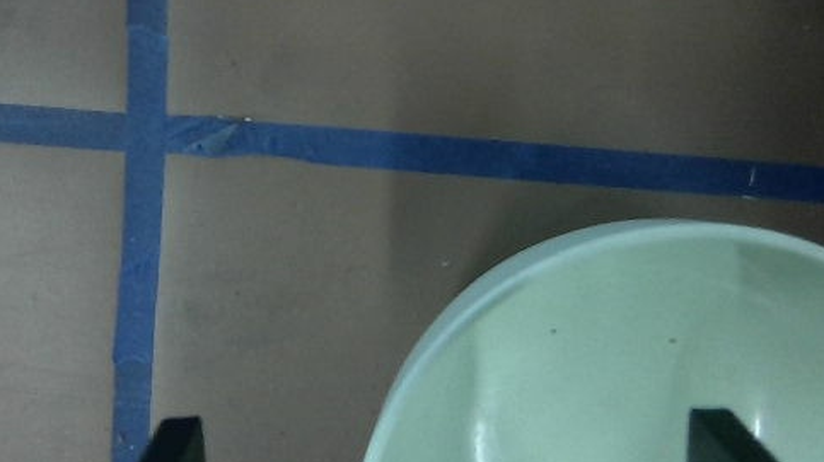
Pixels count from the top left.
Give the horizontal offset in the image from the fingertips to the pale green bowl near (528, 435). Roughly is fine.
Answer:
right: 3 cm
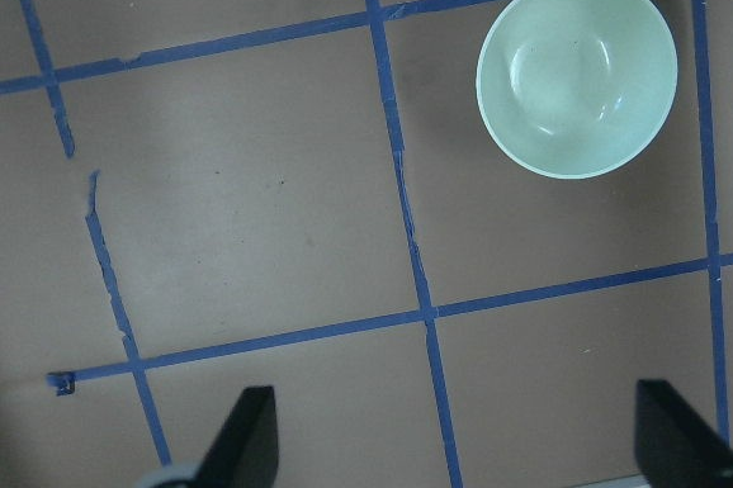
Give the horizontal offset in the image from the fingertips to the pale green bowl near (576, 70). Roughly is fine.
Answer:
right: 11 cm
